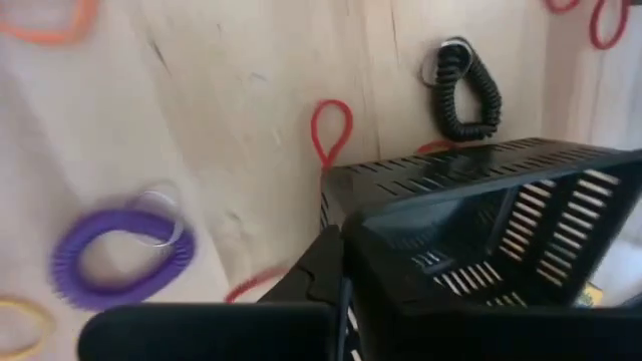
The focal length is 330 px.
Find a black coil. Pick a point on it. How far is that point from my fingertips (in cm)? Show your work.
Where the fingertips would meet: at (350, 238), depth ≈ 10.9 cm
Black coil: at (453, 55), depth ≈ 15.8 cm
Forward = object depth - fingertip depth = 15.8 - 10.9 = 4.9 cm
Right of the fingertips ≈ 5.6 cm
Down from the fingertips ≈ -8.1 cm
Straight-line distance = √(forward² + right² + down²) = √(4.9² + 5.6² + (-8.1)²) = 11.0 cm
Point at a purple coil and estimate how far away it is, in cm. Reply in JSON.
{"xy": [94, 297], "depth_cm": 13.6}
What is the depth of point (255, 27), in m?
0.129
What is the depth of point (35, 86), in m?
0.112
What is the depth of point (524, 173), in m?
0.126
